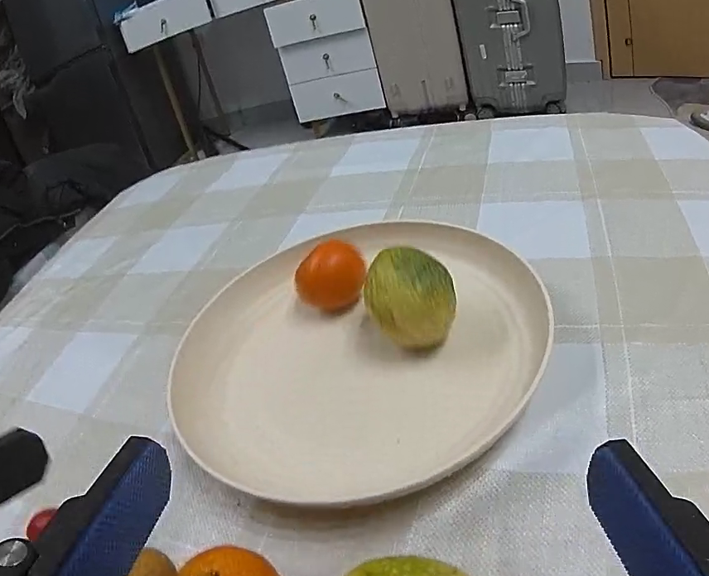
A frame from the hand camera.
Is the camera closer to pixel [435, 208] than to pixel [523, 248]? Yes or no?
no
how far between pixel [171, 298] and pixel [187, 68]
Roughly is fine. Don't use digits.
two hundred seventy-seven centimetres
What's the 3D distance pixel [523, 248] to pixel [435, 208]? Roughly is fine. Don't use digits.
nine centimetres
